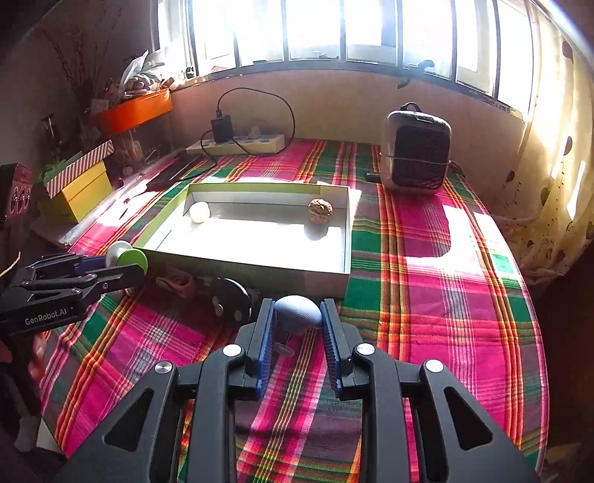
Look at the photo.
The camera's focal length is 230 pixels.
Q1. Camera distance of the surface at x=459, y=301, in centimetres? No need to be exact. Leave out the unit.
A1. 19

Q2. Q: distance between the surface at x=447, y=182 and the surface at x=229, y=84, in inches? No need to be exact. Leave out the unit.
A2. 23

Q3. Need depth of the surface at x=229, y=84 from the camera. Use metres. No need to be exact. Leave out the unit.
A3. 0.49

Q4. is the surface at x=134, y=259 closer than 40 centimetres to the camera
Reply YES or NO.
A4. YES

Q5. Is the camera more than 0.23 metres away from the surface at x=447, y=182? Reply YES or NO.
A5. YES

